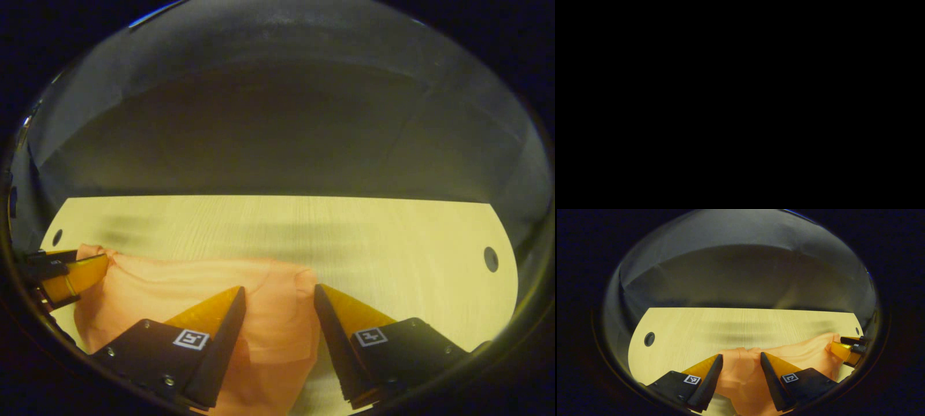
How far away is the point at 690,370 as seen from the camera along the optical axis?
0.083 m

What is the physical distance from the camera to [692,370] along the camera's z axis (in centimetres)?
8.3
